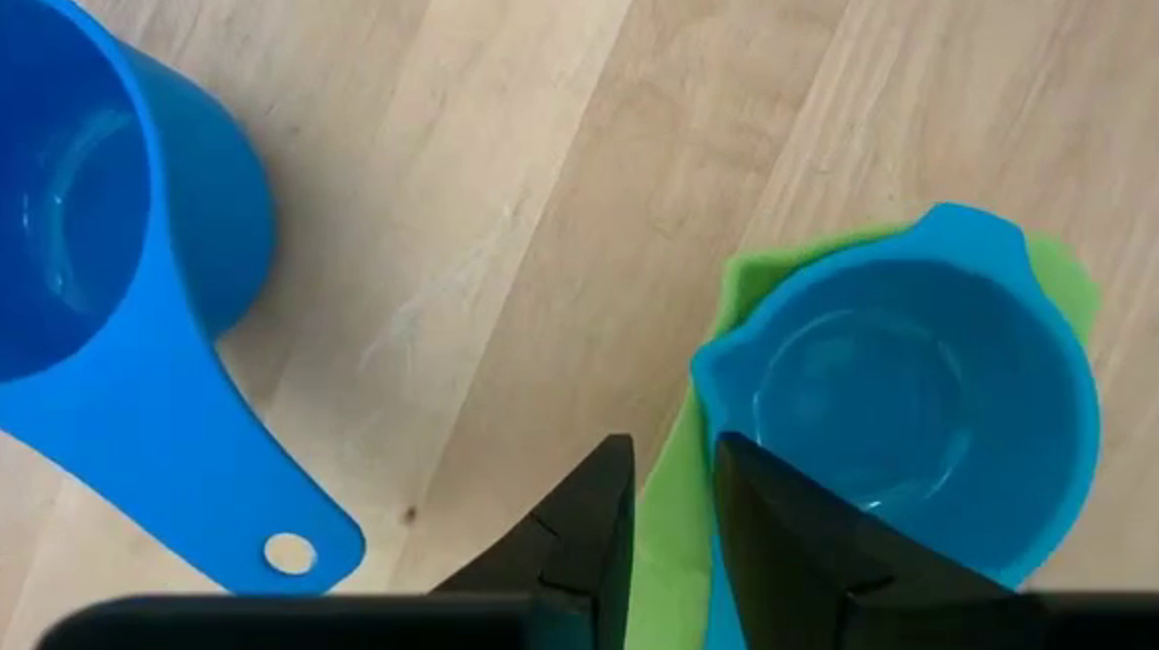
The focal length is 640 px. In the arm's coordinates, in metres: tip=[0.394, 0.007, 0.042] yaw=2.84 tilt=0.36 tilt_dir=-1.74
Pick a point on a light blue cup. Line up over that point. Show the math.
Light blue cup: at (900, 372)
Where the gripper would land: (676, 465)
Gap right in the picture ≈ 0.047 m
Gap up in the picture ≈ 0.017 m
Picture right, in the arm's axes = (cos(yaw), sin(yaw)) = (cos(2.84), sin(2.84)) = (-0.955, 0.297)
Picture up, in the arm's axes = (-sin(yaw), cos(yaw)) = (-0.297, -0.955)
Move = gap right · picture right + gap up · picture up = 0.047 · (-0.955, 0.297) + 0.017 · (-0.297, -0.955) = (-0.050, -0.002) m
New position = tip + move = (0.394, 0.007) + (-0.050, -0.002) = (0.344, 0.005) m
Length of the move = √((-0.050)² + (-0.002)²) = 0.050 m
Lined up already (within 0.02 m)? 0.050 ≥ 0.02, so no
